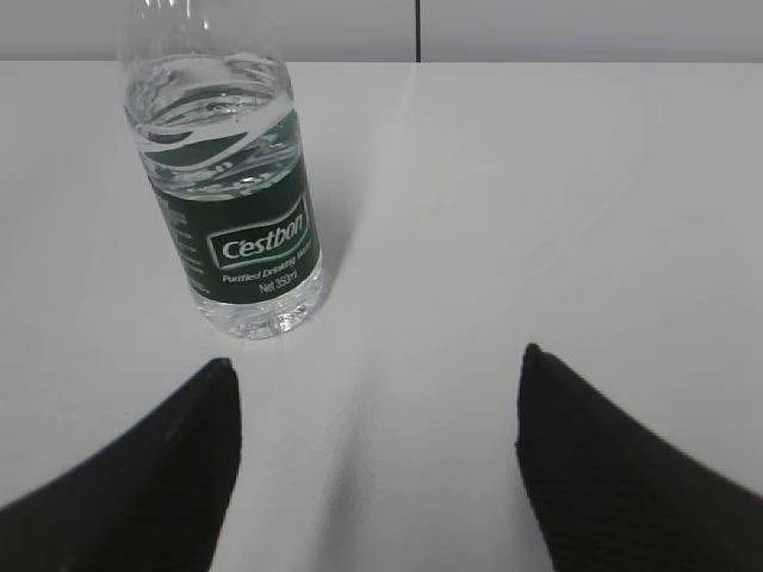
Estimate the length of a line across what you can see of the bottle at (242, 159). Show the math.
Real span ≈ 5.8 cm
Edges: (147, 179), (302, 148)
Apparent span = √((302 − 147)² + (179 − 148)²) = 158 px
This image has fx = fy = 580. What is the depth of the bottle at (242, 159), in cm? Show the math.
Distance from the camera = focal length × real span ÷ apparent span = 580 × 5.8 ÷ 158 = 21.3 cm
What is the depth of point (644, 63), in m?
0.446
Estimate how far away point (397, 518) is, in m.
0.202
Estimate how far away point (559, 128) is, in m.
0.387
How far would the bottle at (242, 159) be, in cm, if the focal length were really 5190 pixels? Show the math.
Distance from the camera = focal length × real span ÷ apparent span = 5190 × 5.8 ÷ 158 = 190.5 cm
